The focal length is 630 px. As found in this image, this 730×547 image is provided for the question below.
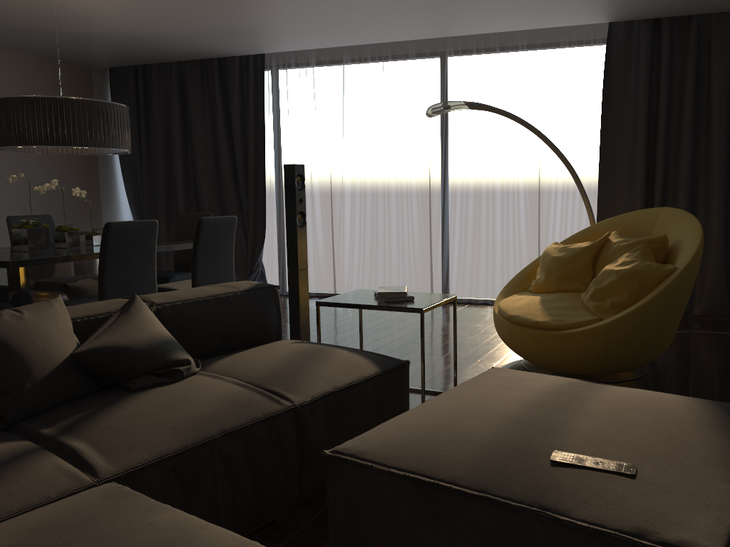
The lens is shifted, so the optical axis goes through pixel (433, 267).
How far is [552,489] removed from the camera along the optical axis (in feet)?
4.86

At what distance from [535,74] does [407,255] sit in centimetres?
217

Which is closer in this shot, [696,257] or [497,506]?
[497,506]

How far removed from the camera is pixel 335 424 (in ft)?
7.47

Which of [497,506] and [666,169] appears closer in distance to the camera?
[497,506]

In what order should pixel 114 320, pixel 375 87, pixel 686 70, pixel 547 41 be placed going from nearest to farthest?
pixel 114 320 → pixel 686 70 → pixel 547 41 → pixel 375 87

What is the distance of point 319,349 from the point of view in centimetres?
270

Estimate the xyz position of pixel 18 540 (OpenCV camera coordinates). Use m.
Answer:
(-0.83, 0.55, 1.25)

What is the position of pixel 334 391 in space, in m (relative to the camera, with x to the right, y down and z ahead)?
(-0.37, 0.46, 2.31)

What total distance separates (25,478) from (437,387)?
229 centimetres

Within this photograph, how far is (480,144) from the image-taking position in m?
6.10

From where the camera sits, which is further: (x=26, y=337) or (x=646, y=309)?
(x=646, y=309)

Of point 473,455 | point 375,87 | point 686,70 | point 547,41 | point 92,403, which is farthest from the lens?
point 375,87

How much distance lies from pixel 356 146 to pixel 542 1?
258cm

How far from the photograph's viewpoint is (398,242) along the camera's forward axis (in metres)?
6.51

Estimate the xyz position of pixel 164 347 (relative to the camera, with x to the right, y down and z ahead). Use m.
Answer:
(-0.97, 0.29, 2.26)

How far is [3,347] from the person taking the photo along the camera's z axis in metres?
1.91

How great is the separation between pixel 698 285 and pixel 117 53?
19.3 feet

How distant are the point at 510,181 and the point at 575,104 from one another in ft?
3.04

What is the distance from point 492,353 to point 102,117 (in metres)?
3.00

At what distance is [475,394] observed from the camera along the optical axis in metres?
2.13

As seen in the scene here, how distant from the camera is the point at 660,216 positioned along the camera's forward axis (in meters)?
4.07

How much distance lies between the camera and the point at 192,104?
677 centimetres
